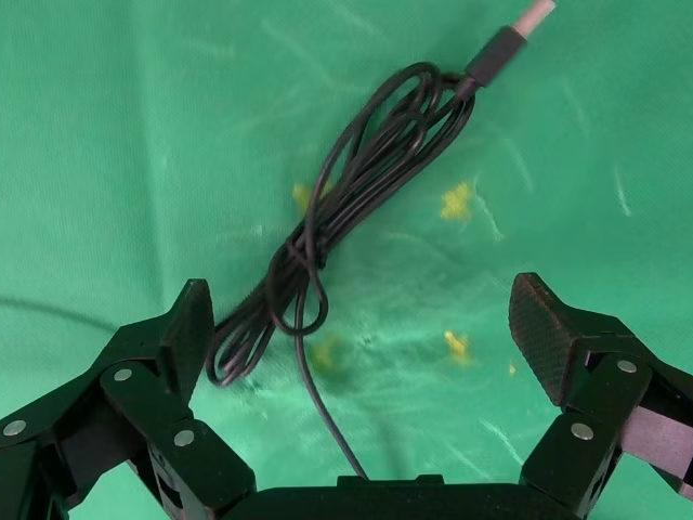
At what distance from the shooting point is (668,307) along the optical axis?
0.697 ft

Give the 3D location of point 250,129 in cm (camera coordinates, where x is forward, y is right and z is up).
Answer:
(17.0, -3.5, 4.7)

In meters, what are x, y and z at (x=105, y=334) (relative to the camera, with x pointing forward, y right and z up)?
(0.172, -0.090, -0.028)

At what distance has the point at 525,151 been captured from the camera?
0.19 m

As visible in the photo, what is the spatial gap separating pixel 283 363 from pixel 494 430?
0.10 meters

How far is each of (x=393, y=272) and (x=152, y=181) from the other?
9.7 centimetres

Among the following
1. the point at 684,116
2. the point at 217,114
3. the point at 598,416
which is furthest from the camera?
the point at 684,116

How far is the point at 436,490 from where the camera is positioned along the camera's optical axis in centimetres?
6.9

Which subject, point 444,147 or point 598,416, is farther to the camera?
point 444,147

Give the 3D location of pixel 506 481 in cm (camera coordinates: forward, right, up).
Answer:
(21.4, 7.2, -10.0)

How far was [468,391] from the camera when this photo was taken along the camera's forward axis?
0.20m

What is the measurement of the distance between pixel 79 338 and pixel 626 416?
172 millimetres

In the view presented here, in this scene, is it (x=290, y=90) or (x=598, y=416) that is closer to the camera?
(x=598, y=416)

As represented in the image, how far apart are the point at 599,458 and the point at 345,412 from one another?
12.8 centimetres

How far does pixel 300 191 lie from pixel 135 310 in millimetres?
76

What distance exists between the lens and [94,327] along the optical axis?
0.17 meters

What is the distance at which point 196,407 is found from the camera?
0.605 ft

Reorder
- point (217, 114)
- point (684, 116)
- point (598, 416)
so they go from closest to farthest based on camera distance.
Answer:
point (598, 416)
point (217, 114)
point (684, 116)

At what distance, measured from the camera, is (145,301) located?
0.569 ft

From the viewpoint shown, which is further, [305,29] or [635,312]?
[635,312]

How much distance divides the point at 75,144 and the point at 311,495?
14.8 centimetres

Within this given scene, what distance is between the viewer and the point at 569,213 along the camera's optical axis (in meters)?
0.20

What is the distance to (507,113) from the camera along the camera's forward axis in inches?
7.29
